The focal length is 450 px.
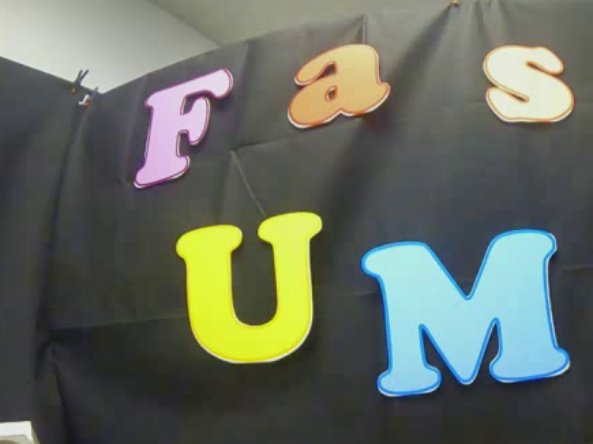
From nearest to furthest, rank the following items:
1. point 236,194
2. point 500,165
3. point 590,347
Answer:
point 590,347
point 500,165
point 236,194

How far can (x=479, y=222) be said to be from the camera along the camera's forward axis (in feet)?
2.624

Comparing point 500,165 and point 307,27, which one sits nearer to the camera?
point 500,165

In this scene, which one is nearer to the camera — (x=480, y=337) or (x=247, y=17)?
(x=480, y=337)

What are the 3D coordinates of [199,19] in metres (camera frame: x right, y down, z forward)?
(-0.732, -1.411, 2.420)

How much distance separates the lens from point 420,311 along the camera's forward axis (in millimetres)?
783

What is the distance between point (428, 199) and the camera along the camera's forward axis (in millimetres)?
856

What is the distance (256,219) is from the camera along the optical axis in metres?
0.977

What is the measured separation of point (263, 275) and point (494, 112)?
638 mm

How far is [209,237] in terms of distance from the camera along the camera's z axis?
98.7cm

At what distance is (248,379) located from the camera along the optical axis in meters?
0.874

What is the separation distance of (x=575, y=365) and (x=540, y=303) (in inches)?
6.06

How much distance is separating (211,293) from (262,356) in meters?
0.190

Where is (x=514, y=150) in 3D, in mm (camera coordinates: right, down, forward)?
(437, -186, 827)

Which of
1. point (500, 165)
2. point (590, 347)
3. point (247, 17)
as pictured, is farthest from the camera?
point (247, 17)

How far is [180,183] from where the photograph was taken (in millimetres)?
1061

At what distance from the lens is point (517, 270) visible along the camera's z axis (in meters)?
0.735

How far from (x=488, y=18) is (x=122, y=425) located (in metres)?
1.470

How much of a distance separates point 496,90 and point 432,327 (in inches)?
24.64

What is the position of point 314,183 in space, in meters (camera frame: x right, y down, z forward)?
(0.035, -0.095, 0.959)

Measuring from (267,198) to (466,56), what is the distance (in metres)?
0.607

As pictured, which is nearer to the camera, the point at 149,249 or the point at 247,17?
the point at 149,249

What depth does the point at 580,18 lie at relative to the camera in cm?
91.7
